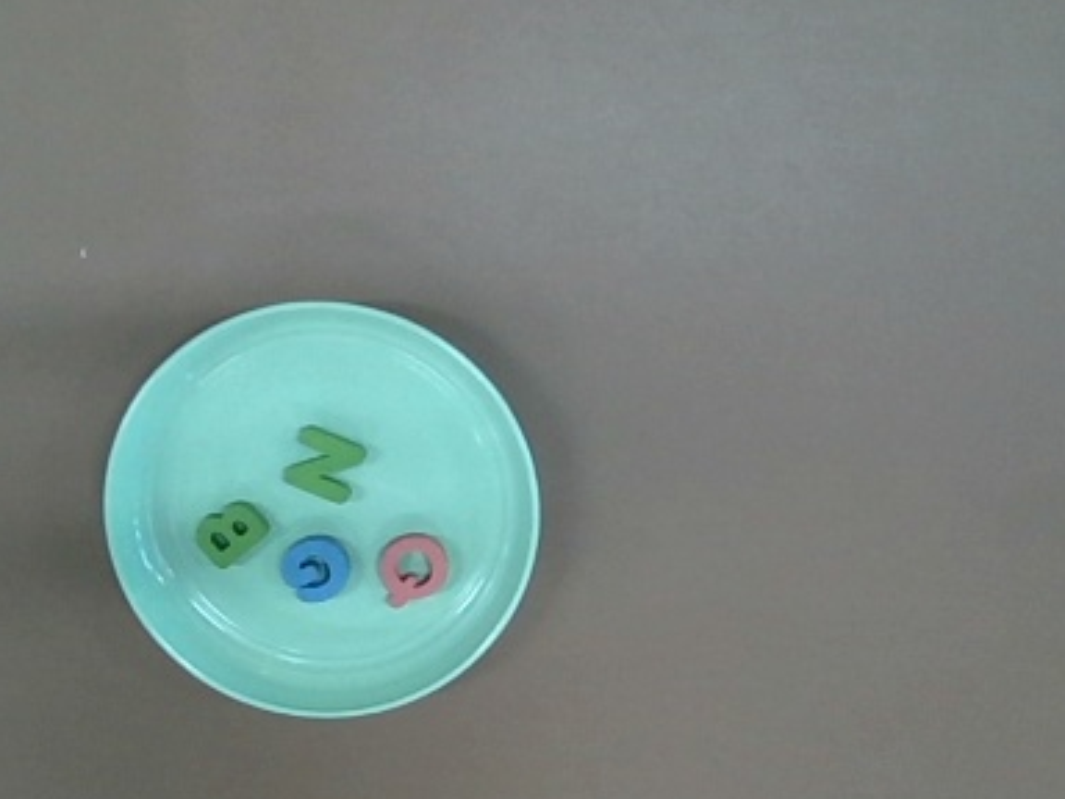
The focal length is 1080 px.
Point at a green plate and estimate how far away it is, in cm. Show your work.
Location: (312, 417)
Edge pixels: (104, 509), (539, 509)
Size in pixels = 539 − 104 = 435 px
True size ≈ 19.8 cm
Distance = focal length × true size ÷ size in pixels = 1080 × 19.8 ÷ 435 = 49.2 cm
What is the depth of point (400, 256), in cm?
49.2
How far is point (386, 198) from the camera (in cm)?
48.6
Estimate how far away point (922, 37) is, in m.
0.481
